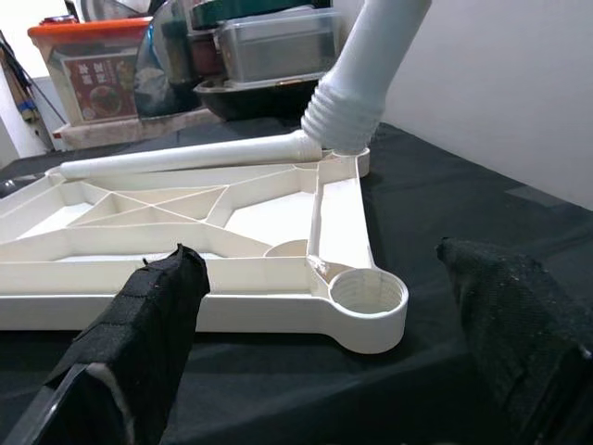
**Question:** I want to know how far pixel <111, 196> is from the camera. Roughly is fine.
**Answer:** Looks like 0.48 metres.

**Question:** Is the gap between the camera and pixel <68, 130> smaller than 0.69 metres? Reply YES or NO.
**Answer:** NO.

